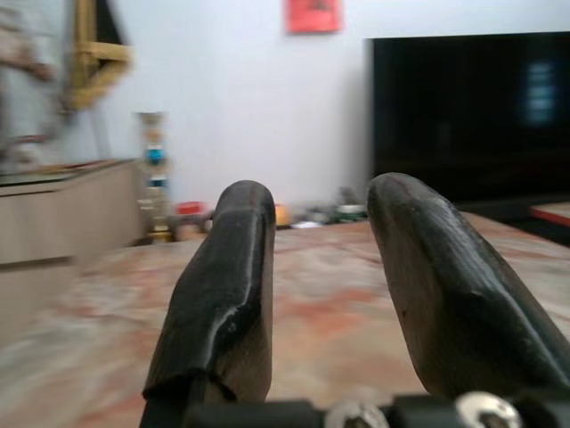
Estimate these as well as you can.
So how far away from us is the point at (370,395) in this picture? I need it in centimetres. Somewhere near 31.5 centimetres.
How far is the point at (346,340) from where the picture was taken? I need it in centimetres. Close to 40.0 centimetres.
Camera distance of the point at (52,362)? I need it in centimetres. Looks like 41.2 centimetres.
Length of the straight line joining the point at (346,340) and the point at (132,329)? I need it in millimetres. My estimate is 273 millimetres.
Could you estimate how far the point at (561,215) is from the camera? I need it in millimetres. The depth is 831 millimetres.
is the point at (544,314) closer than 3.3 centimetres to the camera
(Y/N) N
